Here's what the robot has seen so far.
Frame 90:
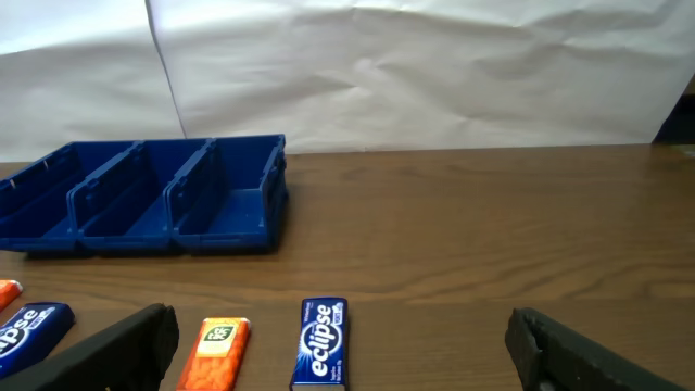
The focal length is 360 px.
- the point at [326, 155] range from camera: 60.0 cm
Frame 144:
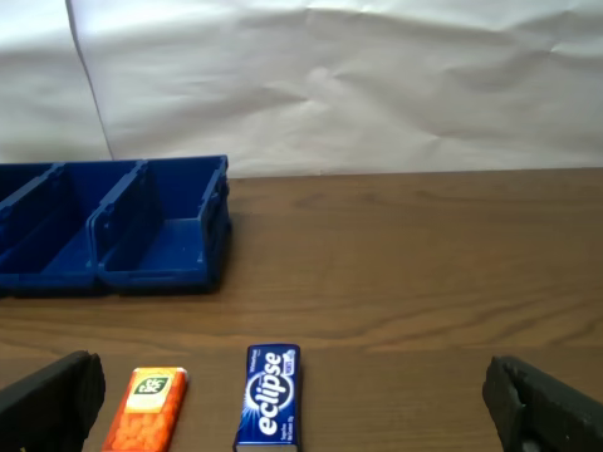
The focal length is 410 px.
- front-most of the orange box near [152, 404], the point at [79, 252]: The orange box near [152, 404]
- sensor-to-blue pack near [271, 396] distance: 24.3 cm
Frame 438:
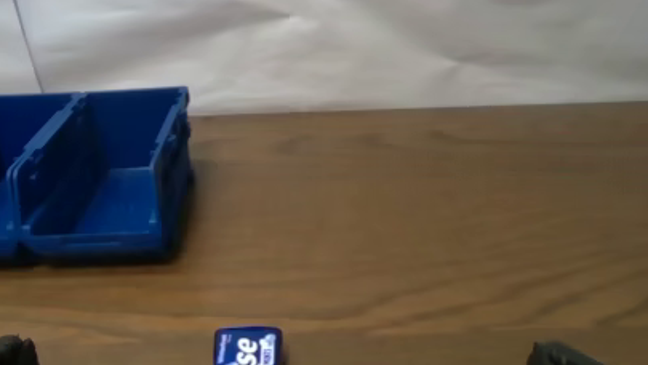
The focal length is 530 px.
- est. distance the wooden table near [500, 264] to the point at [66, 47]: 46.6 cm
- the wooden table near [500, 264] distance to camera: 37.5 cm
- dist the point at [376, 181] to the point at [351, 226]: 7.3 cm
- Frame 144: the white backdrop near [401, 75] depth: 51.1 cm
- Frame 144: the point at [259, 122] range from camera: 54.1 cm
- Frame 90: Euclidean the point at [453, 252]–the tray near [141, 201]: 38.7 cm
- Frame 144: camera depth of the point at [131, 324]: 35.4 cm
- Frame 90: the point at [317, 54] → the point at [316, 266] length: 30.5 cm
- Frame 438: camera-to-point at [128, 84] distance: 55.2 cm
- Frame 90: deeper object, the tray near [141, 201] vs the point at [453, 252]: The tray near [141, 201]
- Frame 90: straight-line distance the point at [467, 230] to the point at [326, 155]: 28.2 cm
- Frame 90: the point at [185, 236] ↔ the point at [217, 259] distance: 4.5 cm
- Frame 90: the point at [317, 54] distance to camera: 50.1 cm
